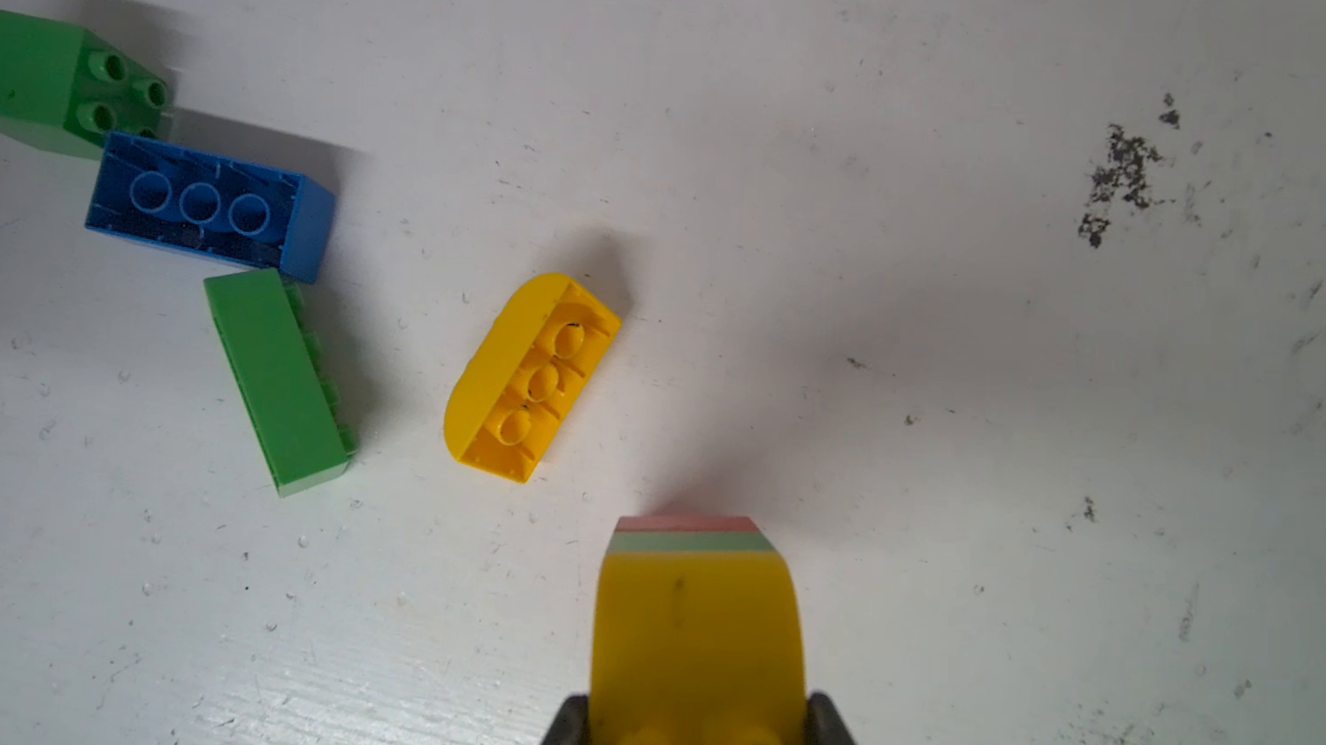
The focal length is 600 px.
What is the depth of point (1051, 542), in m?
0.23
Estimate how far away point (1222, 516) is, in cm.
23.3
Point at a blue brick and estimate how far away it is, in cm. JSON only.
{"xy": [185, 200], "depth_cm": 19.5}
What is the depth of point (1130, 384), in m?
0.23
